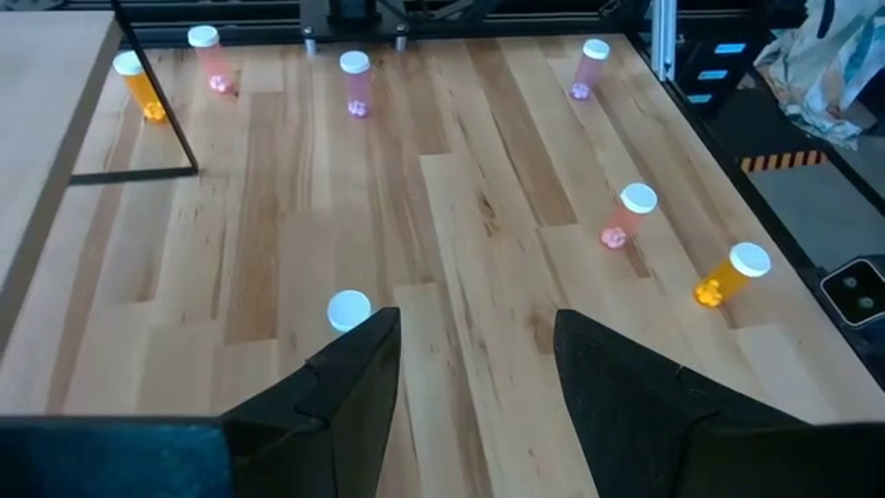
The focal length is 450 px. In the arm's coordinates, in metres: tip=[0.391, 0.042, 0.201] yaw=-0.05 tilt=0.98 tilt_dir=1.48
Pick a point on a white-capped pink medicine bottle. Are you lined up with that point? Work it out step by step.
White-capped pink medicine bottle: pixel (354, 60)
Where the gripper would land if it went straight down: (442, 483)
Offset right in the picture: about -0.089 m
Offset up in the picture: about 0.351 m
Picture right, in the arm's axes = (cos(yaw), sin(yaw)) = (cos(-0.05), sin(-0.05)) = (0.999, -0.050)
Picture up, in the arm's axes = (-sin(yaw), cos(yaw)) = (0.050, 0.999)
Move = offset right * picture right + offset up * picture up = -0.089 * (0.999, -0.050) + 0.351 * (0.050, 0.999) = (-0.071, 0.355) m
New position = tip + move = (0.391, 0.042) + (-0.071, 0.355) = (0.320, 0.397) m
Length of the move = sqrt((-0.071)^2 + 0.355^2) = 0.362 m
Lined up (within 0.02 m)? 0.362 >= 0.02, so no
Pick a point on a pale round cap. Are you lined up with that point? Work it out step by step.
Pale round cap: pixel (748, 256)
Where the gripper would land if it went straight down: (442, 483)
Offset right in the picture: about 0.224 m
Offset up in the picture: about 0.142 m
Picture right, in the arm's axes = (cos(yaw), sin(yaw)) = (cos(-0.05), sin(-0.05)) = (0.999, -0.050)
Picture up, in the arm's axes = (-sin(yaw), cos(yaw)) = (0.050, 0.999)
Move = offset right * picture right + offset up * picture up = 0.224 * (0.999, -0.050) + 0.142 * (0.050, 0.999) = (0.231, 0.131) m
New position = tip + move = (0.391, 0.042) + (0.231, 0.131) = (0.622, 0.173) m
Length of the move = sqrt(0.231^2 + 0.131^2) = 0.266 m
Lined up (within 0.02 m)? 0.266 >= 0.02, so no
